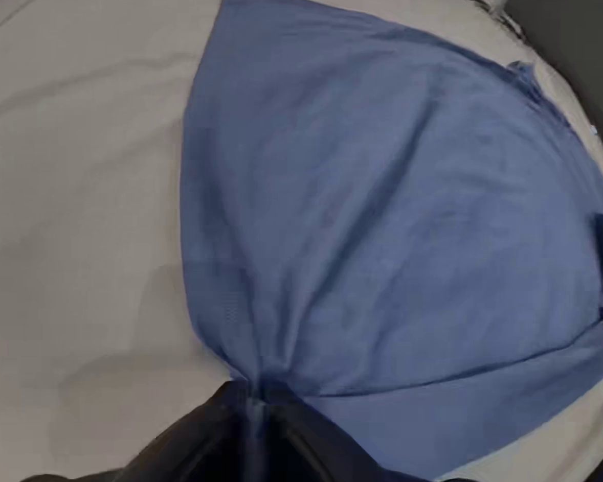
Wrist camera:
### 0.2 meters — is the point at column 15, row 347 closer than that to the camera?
Yes

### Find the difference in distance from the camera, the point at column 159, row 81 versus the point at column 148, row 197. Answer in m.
Approximately 0.036 meters

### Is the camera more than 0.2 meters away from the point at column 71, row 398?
No

